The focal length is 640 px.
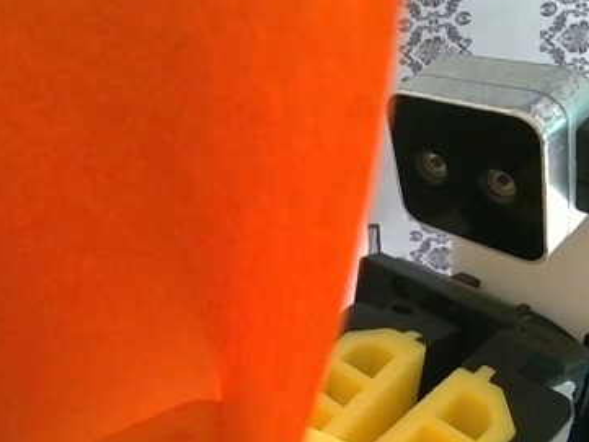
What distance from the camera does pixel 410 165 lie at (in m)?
0.164

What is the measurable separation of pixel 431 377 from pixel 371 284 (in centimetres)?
3.8

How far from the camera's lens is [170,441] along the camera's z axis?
78 millimetres

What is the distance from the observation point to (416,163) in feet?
0.528

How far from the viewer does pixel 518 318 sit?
0.528ft

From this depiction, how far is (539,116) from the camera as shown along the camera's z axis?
0.131 m

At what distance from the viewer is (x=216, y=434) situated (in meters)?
0.079

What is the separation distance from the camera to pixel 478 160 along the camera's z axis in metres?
0.146

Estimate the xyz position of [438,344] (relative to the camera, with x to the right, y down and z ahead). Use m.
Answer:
(0.033, 0.029, 0.156)

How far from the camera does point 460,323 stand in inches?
6.56

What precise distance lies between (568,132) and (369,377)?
0.069 metres

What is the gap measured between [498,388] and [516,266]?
4.4 cm

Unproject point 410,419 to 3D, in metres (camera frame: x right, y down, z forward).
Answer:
(0.023, 0.041, 0.137)

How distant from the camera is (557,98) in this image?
13.4 centimetres

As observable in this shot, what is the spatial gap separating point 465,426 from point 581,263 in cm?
5.0

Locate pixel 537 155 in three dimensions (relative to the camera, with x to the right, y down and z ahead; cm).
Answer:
(4.8, -1.3, 13.4)
